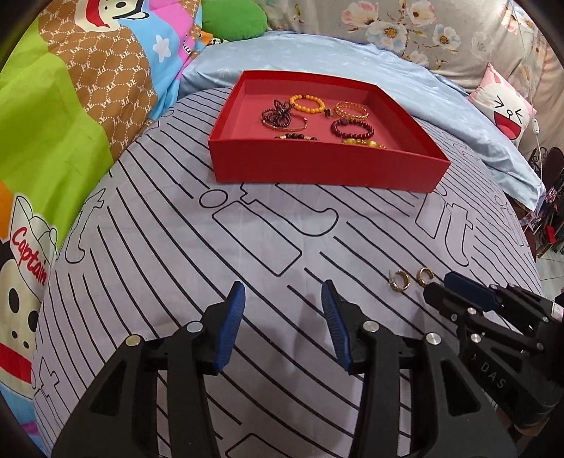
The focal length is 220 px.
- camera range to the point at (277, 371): 11.3 cm
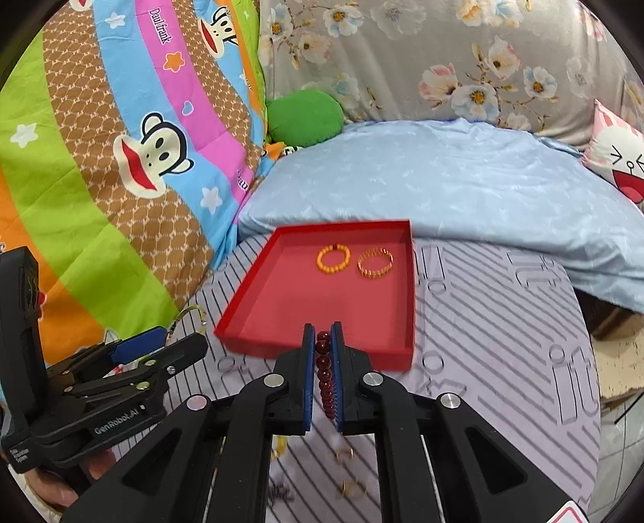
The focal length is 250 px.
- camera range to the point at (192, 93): 45.5 cm
